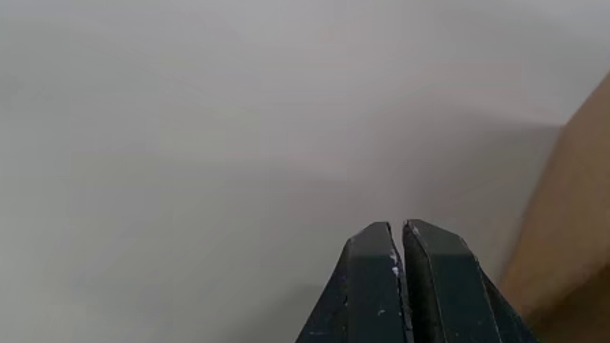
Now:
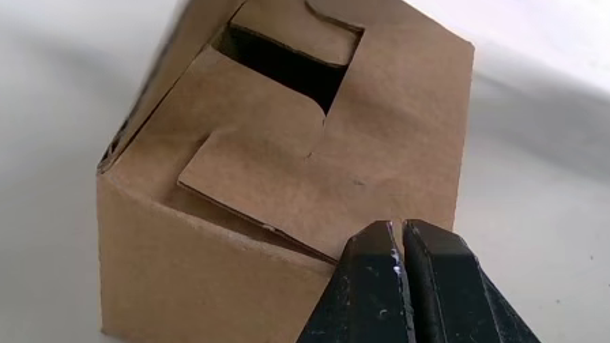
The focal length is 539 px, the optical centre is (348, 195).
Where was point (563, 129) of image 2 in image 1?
out of view
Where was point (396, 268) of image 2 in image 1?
on the gripper
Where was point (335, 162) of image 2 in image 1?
out of view
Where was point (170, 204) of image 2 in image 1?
out of view
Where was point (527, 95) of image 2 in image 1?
out of view
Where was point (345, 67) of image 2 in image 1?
out of view
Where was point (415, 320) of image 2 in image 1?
on the gripper
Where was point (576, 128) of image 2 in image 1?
out of view
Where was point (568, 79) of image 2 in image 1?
out of view
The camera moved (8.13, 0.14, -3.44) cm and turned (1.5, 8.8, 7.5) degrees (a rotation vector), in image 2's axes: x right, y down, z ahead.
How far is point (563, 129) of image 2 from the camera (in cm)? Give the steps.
Match in image 1: out of view, so can't triangulate
Estimated depth ≈ 30.6 cm
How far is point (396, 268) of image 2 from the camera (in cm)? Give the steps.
Match in image 1: it moves with the camera, so can't triangulate
Estimated depth ≈ 7.6 cm
